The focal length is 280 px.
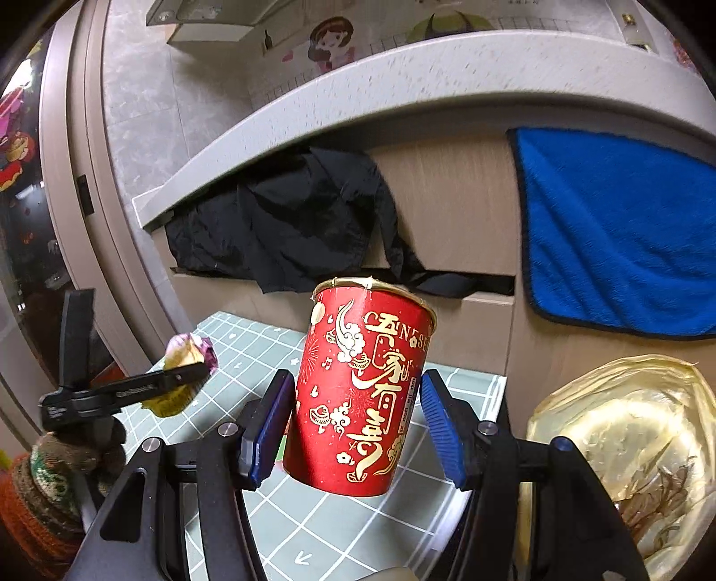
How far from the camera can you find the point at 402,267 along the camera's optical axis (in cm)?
25.7

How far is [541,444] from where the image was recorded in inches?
2.63

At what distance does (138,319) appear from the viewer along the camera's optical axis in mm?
710

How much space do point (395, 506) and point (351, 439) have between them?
0.159 meters

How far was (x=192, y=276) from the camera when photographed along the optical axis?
0.622 m

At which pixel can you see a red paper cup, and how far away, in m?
(358, 393), 0.094 m

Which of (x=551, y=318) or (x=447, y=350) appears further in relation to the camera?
(x=447, y=350)

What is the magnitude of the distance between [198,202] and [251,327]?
26.2cm

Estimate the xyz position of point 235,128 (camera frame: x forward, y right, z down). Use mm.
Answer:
(265, -149, -215)

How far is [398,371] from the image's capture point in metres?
0.099

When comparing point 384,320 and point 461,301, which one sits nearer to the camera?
point 384,320

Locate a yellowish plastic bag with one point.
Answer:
[627, 452]

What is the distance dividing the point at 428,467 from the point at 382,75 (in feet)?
1.107

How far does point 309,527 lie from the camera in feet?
0.584

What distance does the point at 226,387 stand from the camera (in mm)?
371

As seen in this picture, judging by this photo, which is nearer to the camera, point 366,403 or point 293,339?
point 366,403

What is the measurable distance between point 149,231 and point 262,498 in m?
0.844

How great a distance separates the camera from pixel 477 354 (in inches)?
11.24

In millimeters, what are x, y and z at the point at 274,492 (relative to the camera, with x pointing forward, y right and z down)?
(214, -80, 186)
